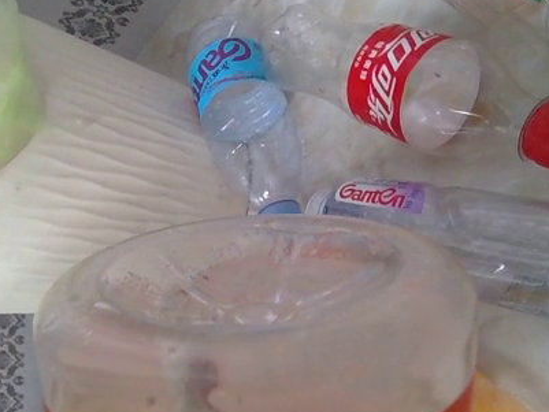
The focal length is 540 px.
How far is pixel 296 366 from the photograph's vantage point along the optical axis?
0.184 feet

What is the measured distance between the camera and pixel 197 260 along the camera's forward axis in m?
0.096

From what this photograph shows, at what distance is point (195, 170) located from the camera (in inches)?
17.10

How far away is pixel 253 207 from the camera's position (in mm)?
398

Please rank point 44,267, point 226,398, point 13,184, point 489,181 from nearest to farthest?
point 226,398 < point 489,181 < point 13,184 < point 44,267

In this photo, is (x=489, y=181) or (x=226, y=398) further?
(x=489, y=181)

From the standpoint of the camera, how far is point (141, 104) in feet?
1.373

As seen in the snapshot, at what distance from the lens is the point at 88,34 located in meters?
0.669

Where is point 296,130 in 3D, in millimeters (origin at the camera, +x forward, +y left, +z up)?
(441, -18, 60)

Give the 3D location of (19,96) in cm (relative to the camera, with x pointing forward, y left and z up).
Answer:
(33.7, 15.9, 6.8)

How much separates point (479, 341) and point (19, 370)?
0.695 meters

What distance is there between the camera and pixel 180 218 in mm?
427

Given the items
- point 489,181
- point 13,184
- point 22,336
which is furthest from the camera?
point 22,336

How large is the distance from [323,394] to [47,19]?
0.687 metres

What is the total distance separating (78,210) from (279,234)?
30.0 cm

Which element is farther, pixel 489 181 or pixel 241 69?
pixel 241 69

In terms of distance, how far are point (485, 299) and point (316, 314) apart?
0.232m

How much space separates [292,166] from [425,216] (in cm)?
16.4

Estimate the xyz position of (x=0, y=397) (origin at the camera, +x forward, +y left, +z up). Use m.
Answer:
(0.732, 0.385, -0.269)

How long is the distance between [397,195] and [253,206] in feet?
0.442

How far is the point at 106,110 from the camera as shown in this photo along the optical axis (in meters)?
0.389

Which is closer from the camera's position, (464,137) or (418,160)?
(464,137)

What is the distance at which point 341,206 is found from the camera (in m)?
0.319
